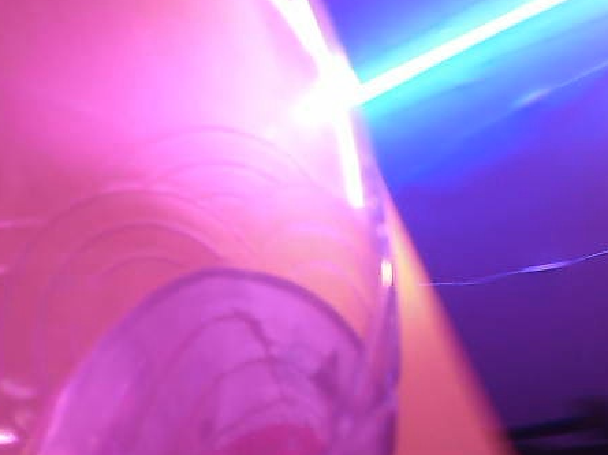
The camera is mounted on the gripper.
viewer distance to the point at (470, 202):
1.7 metres
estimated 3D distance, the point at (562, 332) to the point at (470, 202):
0.4 metres
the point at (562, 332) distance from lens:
1.6 metres
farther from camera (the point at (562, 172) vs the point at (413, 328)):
the point at (562, 172)
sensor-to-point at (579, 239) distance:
1.5 metres
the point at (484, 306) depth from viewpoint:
1.7 metres
